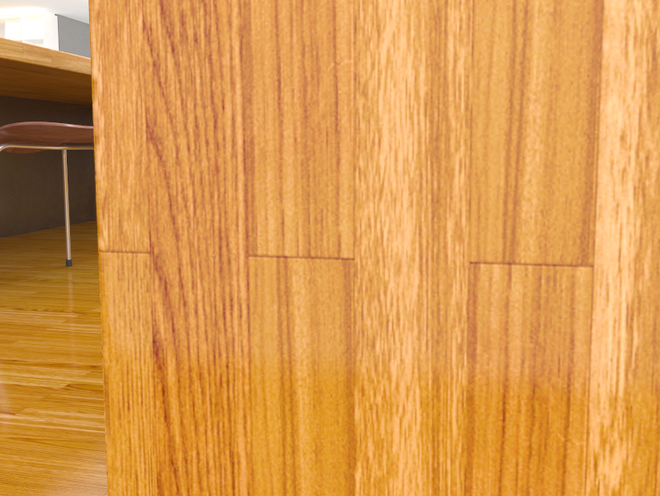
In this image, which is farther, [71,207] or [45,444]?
[71,207]

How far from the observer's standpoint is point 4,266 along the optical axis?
6.77 ft

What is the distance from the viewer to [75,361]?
1.14 m

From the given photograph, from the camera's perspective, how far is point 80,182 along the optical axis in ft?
10.9

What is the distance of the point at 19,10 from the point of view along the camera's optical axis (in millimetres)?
9826

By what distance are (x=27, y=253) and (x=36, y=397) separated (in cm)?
151

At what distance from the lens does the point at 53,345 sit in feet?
4.04

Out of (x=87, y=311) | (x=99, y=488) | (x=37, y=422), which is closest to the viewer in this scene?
(x=99, y=488)

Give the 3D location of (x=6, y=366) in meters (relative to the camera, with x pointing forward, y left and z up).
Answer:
(1.11, 0.51, -0.19)

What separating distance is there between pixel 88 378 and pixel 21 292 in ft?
2.45

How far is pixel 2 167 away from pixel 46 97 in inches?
13.6

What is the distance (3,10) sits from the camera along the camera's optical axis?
981 cm

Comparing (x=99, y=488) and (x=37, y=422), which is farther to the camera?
(x=37, y=422)

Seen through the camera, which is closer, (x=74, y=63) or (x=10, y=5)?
(x=74, y=63)

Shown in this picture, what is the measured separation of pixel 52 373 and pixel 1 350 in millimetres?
182

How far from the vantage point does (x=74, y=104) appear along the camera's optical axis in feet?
10.6

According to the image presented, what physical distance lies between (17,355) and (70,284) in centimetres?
64

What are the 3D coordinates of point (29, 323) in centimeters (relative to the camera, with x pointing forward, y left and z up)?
(139, 59, -15)

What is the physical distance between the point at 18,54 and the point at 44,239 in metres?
1.14

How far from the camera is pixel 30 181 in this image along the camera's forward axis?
293 centimetres

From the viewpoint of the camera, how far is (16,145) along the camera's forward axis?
5.62ft

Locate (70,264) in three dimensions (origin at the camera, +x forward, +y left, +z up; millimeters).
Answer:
(2067, 766, -48)

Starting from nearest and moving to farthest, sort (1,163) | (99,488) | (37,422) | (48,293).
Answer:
(99,488) < (37,422) < (48,293) < (1,163)
